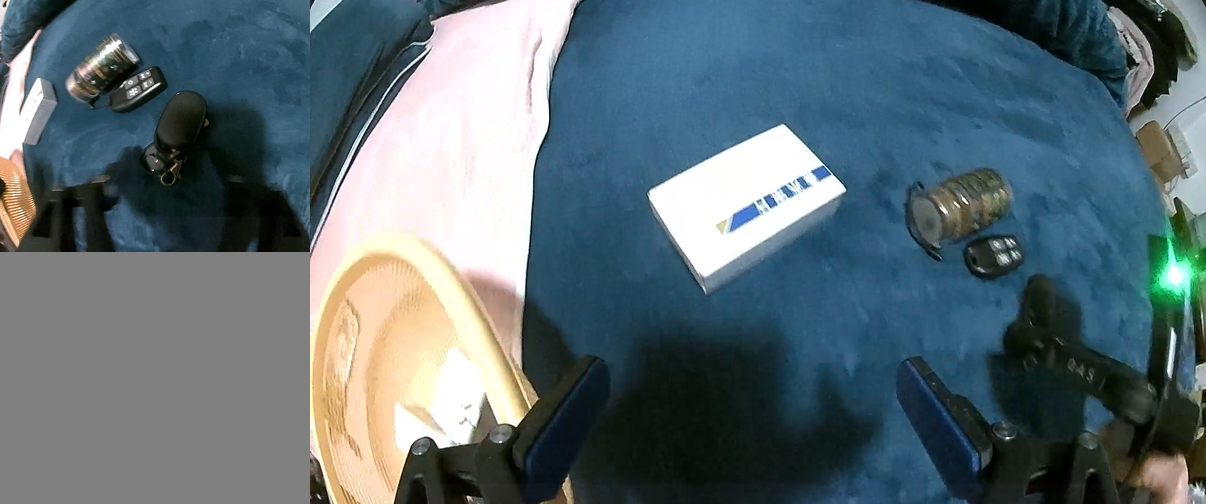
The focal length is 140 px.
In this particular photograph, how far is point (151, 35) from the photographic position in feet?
0.531

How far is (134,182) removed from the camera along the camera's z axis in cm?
14.5

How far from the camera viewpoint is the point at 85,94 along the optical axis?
159 mm

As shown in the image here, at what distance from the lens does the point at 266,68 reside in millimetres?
108

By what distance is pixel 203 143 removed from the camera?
0.125 meters

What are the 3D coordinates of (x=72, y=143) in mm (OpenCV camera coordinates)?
(-121, 27, 185)

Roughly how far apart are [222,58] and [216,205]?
150 mm

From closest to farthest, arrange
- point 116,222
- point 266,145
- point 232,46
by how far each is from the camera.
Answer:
point 266,145
point 232,46
point 116,222

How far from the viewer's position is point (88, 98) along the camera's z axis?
16.5 centimetres

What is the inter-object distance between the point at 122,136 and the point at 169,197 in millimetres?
82

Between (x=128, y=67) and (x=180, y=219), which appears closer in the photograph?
(x=180, y=219)

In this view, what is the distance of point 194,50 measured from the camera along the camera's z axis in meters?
0.139

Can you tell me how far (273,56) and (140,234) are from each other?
258 millimetres

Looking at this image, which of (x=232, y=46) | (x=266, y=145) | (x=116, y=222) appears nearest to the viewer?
(x=266, y=145)

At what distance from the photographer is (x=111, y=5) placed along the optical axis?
8.29 inches

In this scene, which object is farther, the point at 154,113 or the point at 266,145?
the point at 154,113

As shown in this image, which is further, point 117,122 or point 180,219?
point 117,122

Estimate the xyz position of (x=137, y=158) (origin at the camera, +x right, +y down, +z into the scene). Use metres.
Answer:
(-0.018, 0.034, 0.147)

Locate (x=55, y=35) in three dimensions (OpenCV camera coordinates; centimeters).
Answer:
(-30.5, -26.2, 28.6)

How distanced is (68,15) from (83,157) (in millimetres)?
442

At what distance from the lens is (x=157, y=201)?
0.440ft

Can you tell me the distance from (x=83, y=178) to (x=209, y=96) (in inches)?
7.35

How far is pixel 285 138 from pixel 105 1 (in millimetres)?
407
